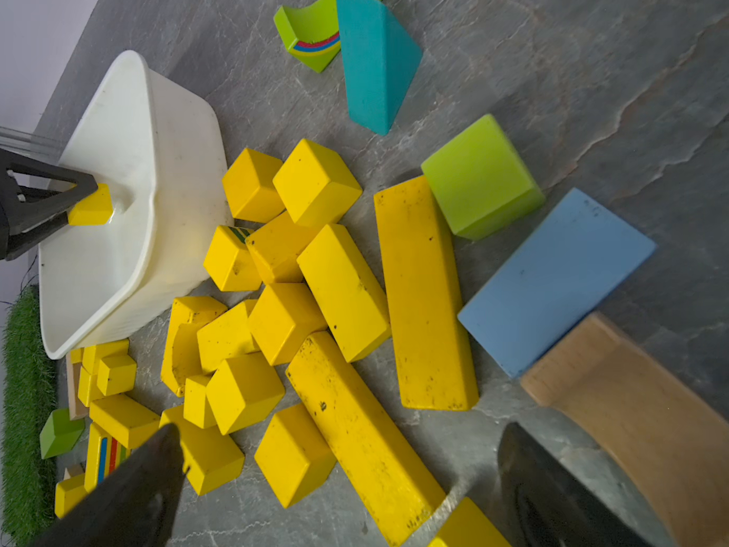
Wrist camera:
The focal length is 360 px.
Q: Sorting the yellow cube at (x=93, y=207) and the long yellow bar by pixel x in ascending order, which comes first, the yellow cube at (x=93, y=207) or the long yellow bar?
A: The yellow cube.
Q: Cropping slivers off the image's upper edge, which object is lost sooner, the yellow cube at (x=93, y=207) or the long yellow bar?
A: The yellow cube.
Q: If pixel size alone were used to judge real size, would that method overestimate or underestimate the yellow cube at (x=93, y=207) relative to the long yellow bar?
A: Underestimate.
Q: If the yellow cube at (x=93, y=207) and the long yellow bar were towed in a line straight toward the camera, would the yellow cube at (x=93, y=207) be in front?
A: No.
